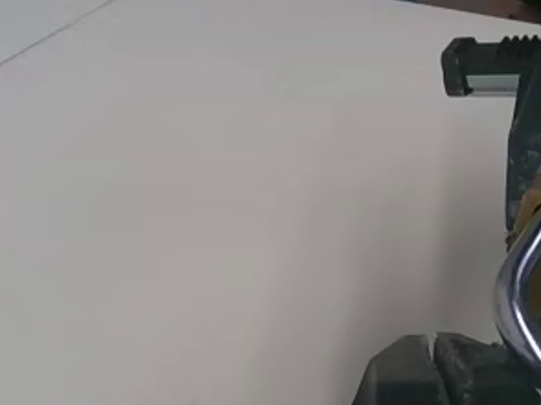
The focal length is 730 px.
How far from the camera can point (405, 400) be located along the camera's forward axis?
0.07m

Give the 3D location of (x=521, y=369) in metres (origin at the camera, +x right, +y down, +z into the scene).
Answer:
(0.027, 0.018, 0.075)

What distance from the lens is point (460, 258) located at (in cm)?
27.3

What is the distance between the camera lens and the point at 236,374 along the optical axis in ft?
0.71

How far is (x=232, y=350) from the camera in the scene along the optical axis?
0.742ft

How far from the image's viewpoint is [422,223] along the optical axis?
0.29 meters

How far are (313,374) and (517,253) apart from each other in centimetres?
13.6

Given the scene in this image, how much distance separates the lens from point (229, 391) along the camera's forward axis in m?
0.21

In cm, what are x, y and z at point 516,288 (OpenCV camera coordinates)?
(3.1, 1.1, 8.9)

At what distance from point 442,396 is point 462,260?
0.21 meters

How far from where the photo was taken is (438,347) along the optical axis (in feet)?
0.28

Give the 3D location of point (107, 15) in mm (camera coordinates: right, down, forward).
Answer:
(-97, -113, 477)

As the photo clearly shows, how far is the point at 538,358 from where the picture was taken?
0.255 ft

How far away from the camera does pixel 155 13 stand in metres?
0.49
